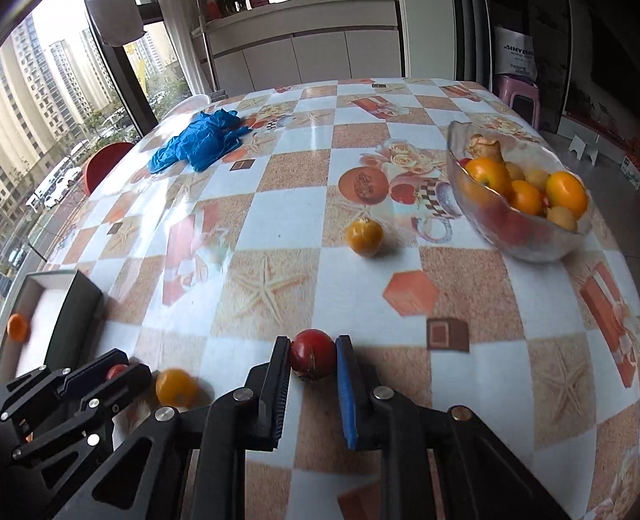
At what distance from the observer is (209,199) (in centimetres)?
23.0

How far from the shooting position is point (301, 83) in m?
1.269

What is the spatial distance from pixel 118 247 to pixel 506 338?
345mm

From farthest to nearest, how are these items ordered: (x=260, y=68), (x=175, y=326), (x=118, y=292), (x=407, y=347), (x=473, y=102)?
(x=260, y=68), (x=473, y=102), (x=118, y=292), (x=175, y=326), (x=407, y=347)

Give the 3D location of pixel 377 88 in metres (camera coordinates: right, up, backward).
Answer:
(0.102, 0.299, -0.374)

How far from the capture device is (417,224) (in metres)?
0.173

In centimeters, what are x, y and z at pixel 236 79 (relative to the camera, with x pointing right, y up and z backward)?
(-48.1, 108.5, -121.7)

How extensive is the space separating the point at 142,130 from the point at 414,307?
4.879 feet

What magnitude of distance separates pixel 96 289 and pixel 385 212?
0.263m

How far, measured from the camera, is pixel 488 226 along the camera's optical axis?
13.3 cm

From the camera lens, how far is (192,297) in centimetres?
16.2

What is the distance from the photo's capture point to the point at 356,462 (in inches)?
3.61

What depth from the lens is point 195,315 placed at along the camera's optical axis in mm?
153

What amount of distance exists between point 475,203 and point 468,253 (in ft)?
0.117

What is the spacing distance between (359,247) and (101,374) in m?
0.187

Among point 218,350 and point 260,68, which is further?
point 260,68

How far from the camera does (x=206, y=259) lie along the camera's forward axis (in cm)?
18.2

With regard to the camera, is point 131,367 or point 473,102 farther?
point 473,102

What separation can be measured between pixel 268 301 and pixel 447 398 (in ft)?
0.375

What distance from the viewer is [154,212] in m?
0.241

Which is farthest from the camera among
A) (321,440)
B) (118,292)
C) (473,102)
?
(473,102)

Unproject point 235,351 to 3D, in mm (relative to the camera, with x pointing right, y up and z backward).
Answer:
(-48, -51, -135)

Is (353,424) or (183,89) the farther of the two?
(183,89)
